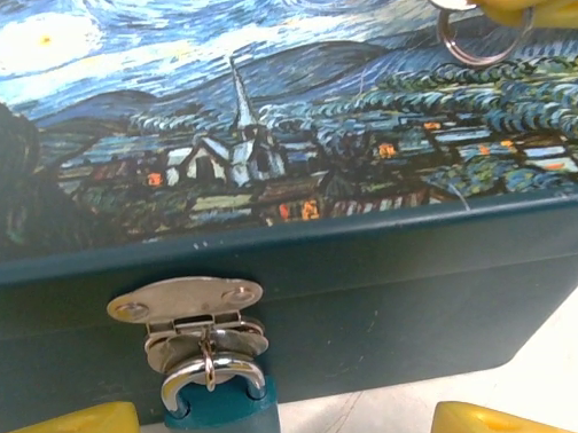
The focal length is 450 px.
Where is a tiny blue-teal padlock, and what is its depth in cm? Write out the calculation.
Position in the image: (225, 424)
Edges: (165, 413), (276, 399)
Size in pixels = √((276 − 165)² + (413 − 399)²) = 112 px
Actual size ≈ 2.4 cm
Distance from the camera = focal length × actual size / size in pixels = 450 × 2.4 / 112 = 9.6 cm
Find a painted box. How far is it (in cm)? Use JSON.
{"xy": [129, 134], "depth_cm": 7.4}
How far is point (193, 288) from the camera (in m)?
0.066
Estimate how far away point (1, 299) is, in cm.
6.1
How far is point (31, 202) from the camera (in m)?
0.066
